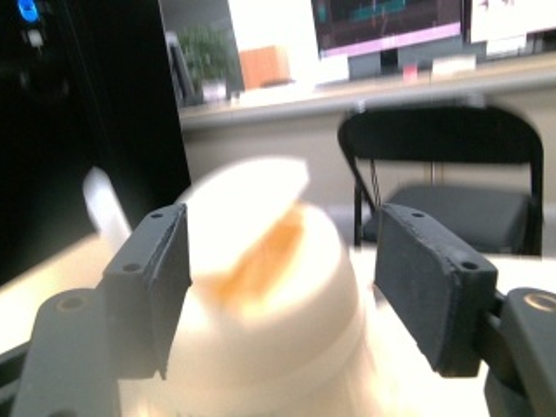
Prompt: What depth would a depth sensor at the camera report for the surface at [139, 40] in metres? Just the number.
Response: 1.41

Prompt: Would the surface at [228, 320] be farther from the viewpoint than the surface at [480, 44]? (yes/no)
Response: no

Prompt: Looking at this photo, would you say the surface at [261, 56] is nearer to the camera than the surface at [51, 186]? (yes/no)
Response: no

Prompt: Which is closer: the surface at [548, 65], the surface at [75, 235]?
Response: surface at [548, 65]

